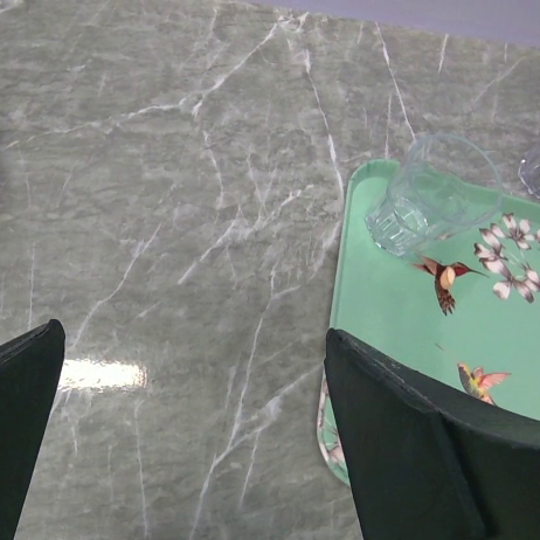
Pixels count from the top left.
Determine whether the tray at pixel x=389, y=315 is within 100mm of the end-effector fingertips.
Nope
